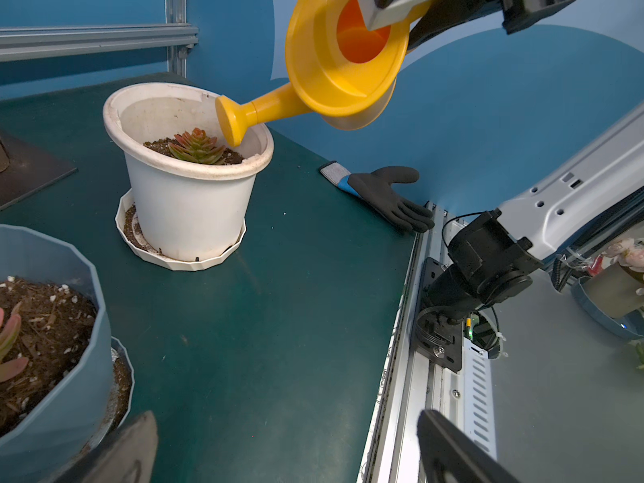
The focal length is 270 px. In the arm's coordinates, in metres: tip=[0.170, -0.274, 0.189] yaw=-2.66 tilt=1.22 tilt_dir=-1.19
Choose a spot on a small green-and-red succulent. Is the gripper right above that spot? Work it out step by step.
Small green-and-red succulent: at (196, 147)
Where the gripper would land: (229, 481)
Gap right in the picture ≈ -0.085 m
Gap up in the picture ≈ 0.252 m
Picture right, in the arm's axes = (cos(yaw), sin(yaw)) = (cos(-2.66), sin(-2.66)) = (-0.886, -0.463)
Picture up, in the arm's axes = (-sin(yaw), cos(yaw)) = (0.463, -0.886)
Move = gap right * picture right + gap up * picture up = -0.085 * (-0.886, -0.463) + 0.252 * (0.463, -0.886) = (0.192, -0.184) m
Target = tip + move = (0.170, -0.274) + (0.192, -0.184) = (0.362, -0.458) m
Distance to move = sqrt(0.192^2 + (-0.184)^2) = 0.266 m
Lined up (within 0.02 m)? 0.266 >= 0.02, so no
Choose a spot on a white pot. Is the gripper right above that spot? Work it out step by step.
White pot: at (190, 201)
Where the gripper would land: (229, 481)
Gap right in the picture ≈ -0.077 m
Gap up in the picture ≈ 0.194 m
Picture right, in the arm's axes = (cos(yaw), sin(yaw)) = (cos(-2.66), sin(-2.66)) = (-0.886, -0.463)
Picture up, in the arm's axes = (-sin(yaw), cos(yaw)) = (0.463, -0.886)
Move = gap right * picture right + gap up * picture up = -0.077 * (-0.886, -0.463) + 0.194 * (0.463, -0.886) = (0.158, -0.136) m
Target = tip + move = (0.170, -0.274) + (0.158, -0.136) = (0.328, -0.410) m
Distance to move = sqrt(0.158^2 + (-0.136)^2) = 0.208 m
Lined up (within 0.02 m)? 0.208 >= 0.02, so no
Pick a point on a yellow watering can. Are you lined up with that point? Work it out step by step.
Yellow watering can: at (341, 75)
Where the gripper would land: (229, 481)
Gap right in the picture ≈ 0.031 m
Gap up in the picture ≈ 0.216 m
Picture right, in the arm's axes = (cos(yaw), sin(yaw)) = (cos(-2.66), sin(-2.66)) = (-0.886, -0.463)
Picture up, in the arm's axes = (-sin(yaw), cos(yaw)) = (0.463, -0.886)
Move = gap right * picture right + gap up * picture up = 0.031 * (-0.886, -0.463) + 0.216 * (0.463, -0.886) = (0.073, -0.206) m
Target = tip + move = (0.170, -0.274) + (0.073, -0.206) = (0.243, -0.480) m
Distance to move = sqrt(0.073^2 + (-0.206)^2) = 0.219 m
Lined up (within 0.02 m)? 0.219 >= 0.02, so no
